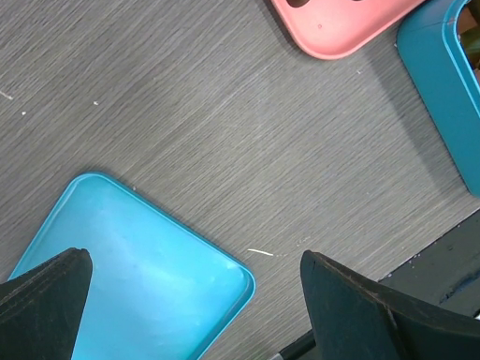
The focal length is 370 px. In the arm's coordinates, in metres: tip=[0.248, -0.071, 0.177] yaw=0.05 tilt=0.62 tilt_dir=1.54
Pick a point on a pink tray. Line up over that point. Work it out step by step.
Pink tray: pixel (331, 25)
Spot straight below the gripper: (185, 182)
Error right in the picture ≈ 0.111 m
Error up in the picture ≈ 0.122 m
Picture right, in the arm's axes = (cos(yaw), sin(yaw)) = (cos(0.05), sin(0.05)) = (0.999, 0.050)
Picture up, in the arm's axes = (-sin(yaw), cos(yaw)) = (-0.050, 0.999)
Move = error right × picture right + error up × picture up = 0.111 × (0.999, 0.050) + 0.122 × (-0.050, 0.999) = (0.105, 0.127) m
New position = tip + move = (0.248, -0.071) + (0.105, 0.127) = (0.353, 0.056) m
Length of the move = √(0.105² + 0.127²) = 0.165 m
Lined up before the move (within 0.02 m)? 0.165 ≥ 0.02, so no
